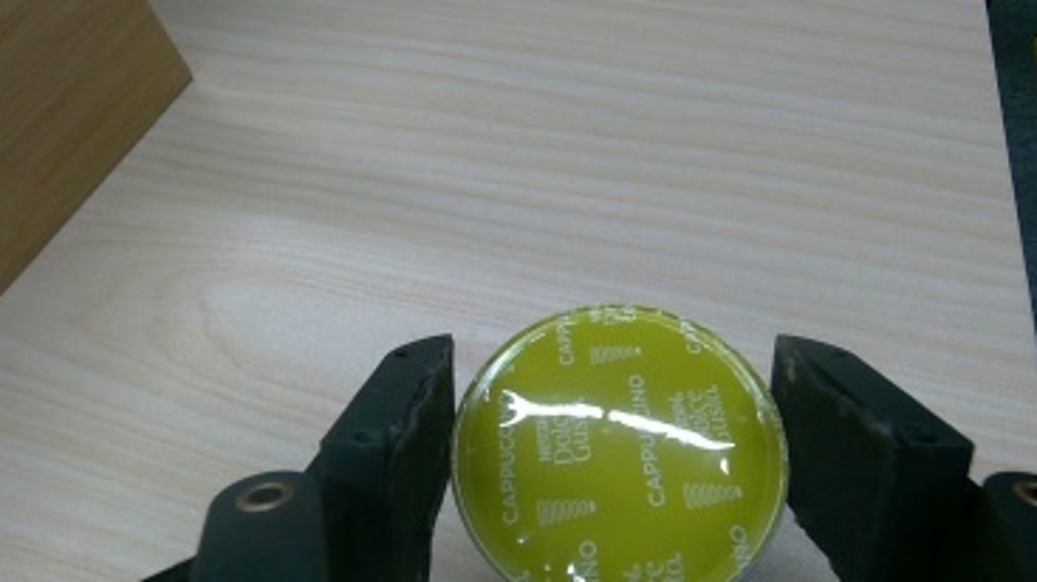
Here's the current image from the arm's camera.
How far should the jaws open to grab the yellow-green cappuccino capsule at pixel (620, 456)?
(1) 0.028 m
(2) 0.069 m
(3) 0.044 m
3
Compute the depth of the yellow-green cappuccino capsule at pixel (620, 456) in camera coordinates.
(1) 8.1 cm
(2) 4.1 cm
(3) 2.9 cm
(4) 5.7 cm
1
